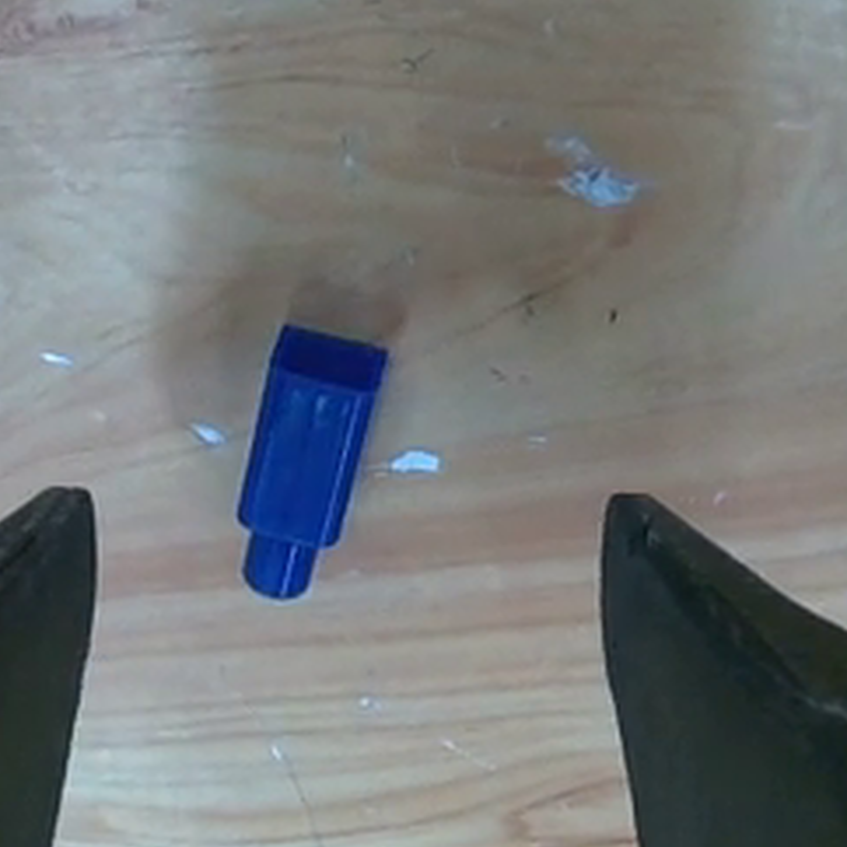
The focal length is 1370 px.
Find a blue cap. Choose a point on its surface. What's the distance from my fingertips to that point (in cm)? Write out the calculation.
Where the fingertips would meet: at (298, 524), depth ≈ 14.9 cm
Blue cap: at (323, 379), depth ≈ 15.8 cm
Forward = object depth − fingertip depth = 15.8 − 14.9 = 0.9 cm
Right of the fingertips ≈ 0.2 cm
Down from the fingertips ≈ -1.6 cm
Total distance = √(forward² + right² + down²) = √(0.9² + 0.2² + (-1.6)²) = 1.8 cm
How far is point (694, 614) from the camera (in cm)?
10.9
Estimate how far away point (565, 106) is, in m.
0.147
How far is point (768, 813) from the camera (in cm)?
9.0
